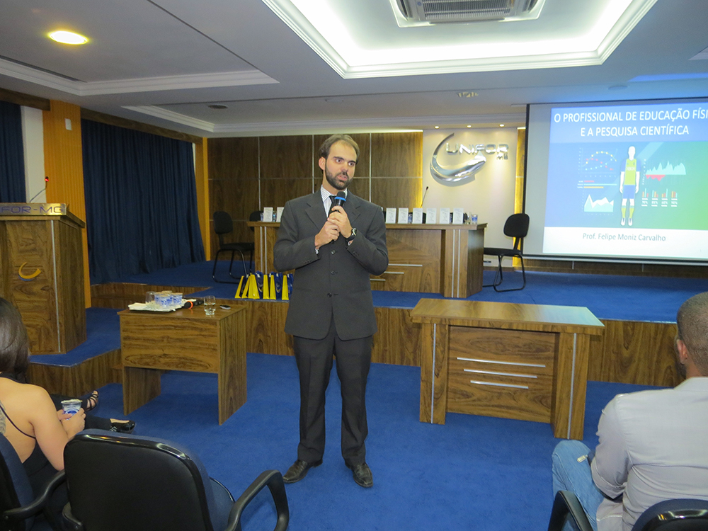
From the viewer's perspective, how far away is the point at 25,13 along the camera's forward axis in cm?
349

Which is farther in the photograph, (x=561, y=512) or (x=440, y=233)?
(x=440, y=233)

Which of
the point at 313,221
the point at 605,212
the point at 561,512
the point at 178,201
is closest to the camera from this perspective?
the point at 561,512

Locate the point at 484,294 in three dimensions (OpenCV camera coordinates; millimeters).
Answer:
(1545, 348, 5516)

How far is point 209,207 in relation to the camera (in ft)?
30.6

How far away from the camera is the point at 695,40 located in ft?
12.6

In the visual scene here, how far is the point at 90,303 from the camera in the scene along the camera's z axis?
626 cm

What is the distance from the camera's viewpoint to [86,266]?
20.5 ft

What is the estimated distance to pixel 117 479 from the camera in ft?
3.45

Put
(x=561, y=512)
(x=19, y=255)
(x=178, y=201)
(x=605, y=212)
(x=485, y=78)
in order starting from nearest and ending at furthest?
(x=561, y=512), (x=19, y=255), (x=485, y=78), (x=605, y=212), (x=178, y=201)

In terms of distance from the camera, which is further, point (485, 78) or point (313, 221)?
point (485, 78)

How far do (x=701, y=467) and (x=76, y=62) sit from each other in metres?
5.66

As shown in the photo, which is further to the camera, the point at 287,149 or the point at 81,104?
the point at 287,149

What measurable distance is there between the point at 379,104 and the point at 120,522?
20.0 ft

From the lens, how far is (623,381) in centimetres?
391

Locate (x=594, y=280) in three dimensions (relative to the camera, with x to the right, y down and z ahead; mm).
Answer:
(3411, 206, 6617)

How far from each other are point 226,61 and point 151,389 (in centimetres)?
323

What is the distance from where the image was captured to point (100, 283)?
6.64 m

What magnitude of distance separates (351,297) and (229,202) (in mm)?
7521

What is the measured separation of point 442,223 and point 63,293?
3802 mm

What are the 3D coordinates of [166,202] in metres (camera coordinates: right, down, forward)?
(-3.30, -1.10, 8.21)

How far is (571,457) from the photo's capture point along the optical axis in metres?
1.60

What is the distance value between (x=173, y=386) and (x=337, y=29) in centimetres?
348
